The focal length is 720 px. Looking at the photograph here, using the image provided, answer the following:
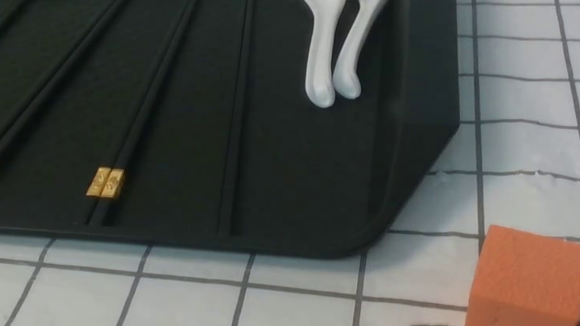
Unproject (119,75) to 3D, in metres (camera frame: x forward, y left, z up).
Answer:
(0.436, 0.104, 0.054)

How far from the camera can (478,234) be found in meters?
0.31

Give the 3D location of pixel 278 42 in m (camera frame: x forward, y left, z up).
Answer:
(0.444, 0.007, 0.073)

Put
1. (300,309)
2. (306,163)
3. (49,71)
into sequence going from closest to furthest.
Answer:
(300,309)
(306,163)
(49,71)

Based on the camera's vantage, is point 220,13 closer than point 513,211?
No

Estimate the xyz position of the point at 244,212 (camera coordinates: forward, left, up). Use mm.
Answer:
(335, 21, -23)

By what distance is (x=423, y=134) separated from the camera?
0.32 metres

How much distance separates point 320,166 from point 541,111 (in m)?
0.11

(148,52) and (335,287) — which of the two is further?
(148,52)

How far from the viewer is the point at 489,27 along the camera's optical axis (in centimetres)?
42.4

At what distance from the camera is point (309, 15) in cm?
46.5

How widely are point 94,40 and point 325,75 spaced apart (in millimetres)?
171

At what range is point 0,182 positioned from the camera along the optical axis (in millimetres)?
369

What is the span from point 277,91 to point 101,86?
11.0 cm

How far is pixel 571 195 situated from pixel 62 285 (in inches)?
8.82

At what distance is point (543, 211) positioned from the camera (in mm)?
313

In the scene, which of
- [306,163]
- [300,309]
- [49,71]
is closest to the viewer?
[300,309]

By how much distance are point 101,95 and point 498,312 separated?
0.27 metres

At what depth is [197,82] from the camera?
1.386ft

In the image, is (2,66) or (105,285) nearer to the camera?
(105,285)

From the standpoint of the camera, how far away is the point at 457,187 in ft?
1.08

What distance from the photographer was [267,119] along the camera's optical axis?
1.271 feet

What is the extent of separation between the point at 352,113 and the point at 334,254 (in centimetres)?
10.6
